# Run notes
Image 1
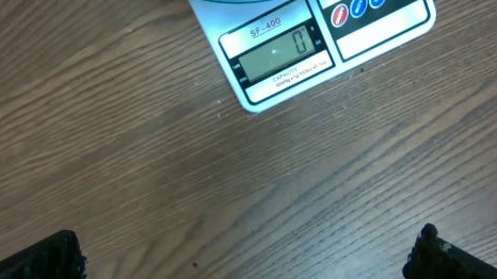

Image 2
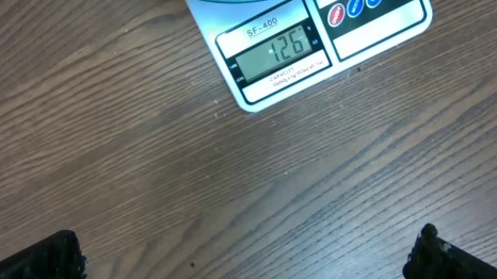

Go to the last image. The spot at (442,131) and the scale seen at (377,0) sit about 11.6 centimetres from each other.
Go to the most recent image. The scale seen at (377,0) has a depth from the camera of 23.6 centimetres.
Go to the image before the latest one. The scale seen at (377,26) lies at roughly 24.0 centimetres from the camera.
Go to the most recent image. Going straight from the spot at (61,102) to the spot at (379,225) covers 28.0 centimetres.
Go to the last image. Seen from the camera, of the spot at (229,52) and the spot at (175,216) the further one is the spot at (175,216).
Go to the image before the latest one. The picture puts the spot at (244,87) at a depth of 25.4 centimetres.
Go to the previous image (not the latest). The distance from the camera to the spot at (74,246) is 9.5 centimetres.
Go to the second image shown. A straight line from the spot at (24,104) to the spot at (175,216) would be 15.4 centimetres long.
